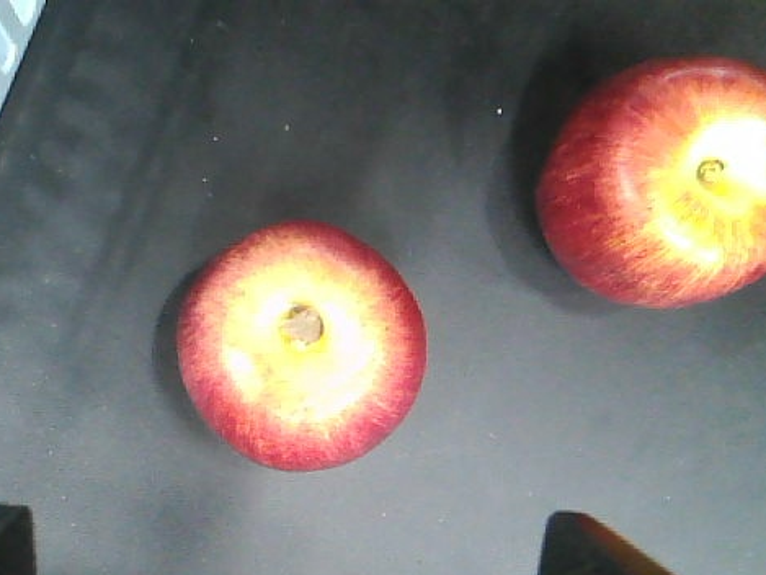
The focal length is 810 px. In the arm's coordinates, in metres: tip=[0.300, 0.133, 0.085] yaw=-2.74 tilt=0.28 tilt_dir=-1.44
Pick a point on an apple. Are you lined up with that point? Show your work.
Apple: pixel (676, 188)
Going straight down, the gripper lands at: (261, 424)
Gap right in the image: about 0.125 m
Gap up in the image: about 0.073 m
Image right, in the arm's axes = (cos(yaw), sin(yaw)) = (cos(-2.74), sin(-2.74)) = (-0.920, -0.391)
Image up, in the arm's axes = (-sin(yaw), cos(yaw)) = (0.391, -0.920)
Move = gap right * image right + gap up * image up = 0.125 * (-0.920, -0.391) + 0.073 * (0.391, -0.920) = (-0.086, -0.116) m
Target = tip + move = (0.300, 0.133) + (-0.086, -0.116) = (0.214, 0.017) m
Length of the move = sqrt((-0.086)^2 + (-0.116)^2) = 0.144 m
Lined up (within 0.02 m)? 0.144 >= 0.02, so no
